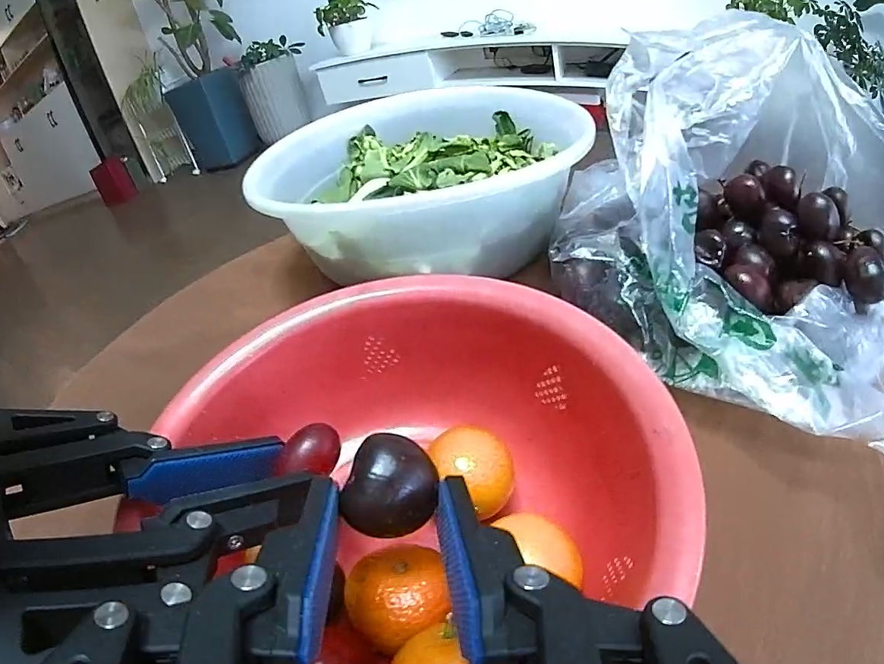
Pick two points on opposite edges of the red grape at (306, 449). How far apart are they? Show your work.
Real size ≈ 2.1 cm
Endpoints: (281, 450), (340, 449)
Size in the image = √((340 − 281)² + (450 − 449)²) = 59 px
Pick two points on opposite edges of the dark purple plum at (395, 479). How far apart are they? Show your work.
Real size ≈ 2.9 cm
Endpoints: (373, 537), (412, 439)
Size in the image = √((412 − 373)² + (537 − 439)²) = 105 px
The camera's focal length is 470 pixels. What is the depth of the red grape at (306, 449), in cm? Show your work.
Distance = focal length × real size / size in the image = 470 × 2.1 / 59 = 16.7 cm
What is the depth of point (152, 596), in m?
0.076
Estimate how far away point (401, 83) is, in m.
1.636
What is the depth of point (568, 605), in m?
0.068
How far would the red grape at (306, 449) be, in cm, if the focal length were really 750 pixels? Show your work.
Distance = focal length × real size / size in the image = 750 × 2.1 / 59 = 26.7 cm
